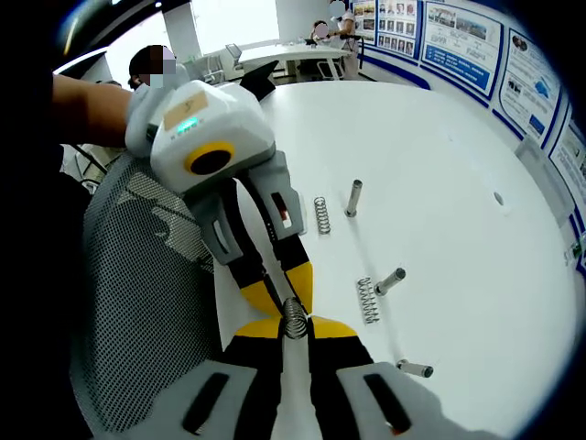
measured depth of the spot at pixel (140,179)	190 millimetres
lens-to-spot at pixel (298,171) distance	311 millimetres
depth at the spot at pixel (206,346)	197 millimetres
the spot at pixel (396,152) depth from viewpoint	331 millimetres
depth of the spot at pixel (414,157)	323 millimetres
depth of the spot at pixel (387,179)	291 millimetres
d(the spot at pixel (387,179), the spot at pixel (396,152))	93 millimetres
